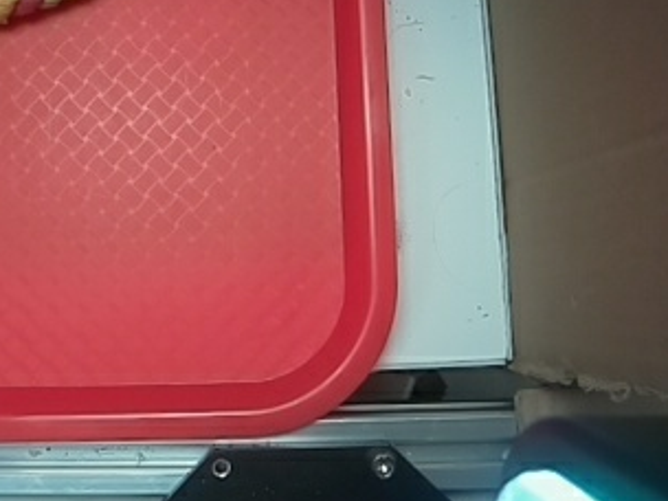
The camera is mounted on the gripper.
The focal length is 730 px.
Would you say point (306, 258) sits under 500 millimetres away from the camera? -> Yes
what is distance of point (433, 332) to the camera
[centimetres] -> Depth: 29.7 centimetres.
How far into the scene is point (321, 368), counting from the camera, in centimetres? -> Somewhere near 28.3 centimetres.
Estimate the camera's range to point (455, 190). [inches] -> Approximately 11.8 inches.
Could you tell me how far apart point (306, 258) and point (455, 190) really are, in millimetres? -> Best guess: 66 millimetres.
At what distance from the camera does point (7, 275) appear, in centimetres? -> Point (7, 275) sits about 26.6 centimetres away.
